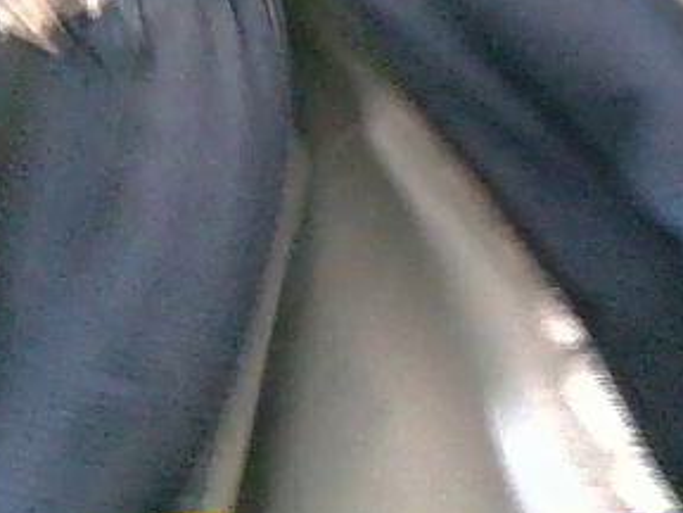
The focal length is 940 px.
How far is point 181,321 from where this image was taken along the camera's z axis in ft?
0.59

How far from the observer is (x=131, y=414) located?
0.17m

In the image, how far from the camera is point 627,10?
18.1 cm

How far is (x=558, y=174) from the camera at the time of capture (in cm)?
18.7

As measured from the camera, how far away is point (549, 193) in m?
0.19

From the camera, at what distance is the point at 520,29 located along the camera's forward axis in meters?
0.19

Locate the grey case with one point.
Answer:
(406,347)

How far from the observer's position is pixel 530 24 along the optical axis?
0.19 meters

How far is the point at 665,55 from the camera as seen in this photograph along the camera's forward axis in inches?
6.87

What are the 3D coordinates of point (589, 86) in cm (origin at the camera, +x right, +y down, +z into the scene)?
(5.0, -3.4, 18.2)
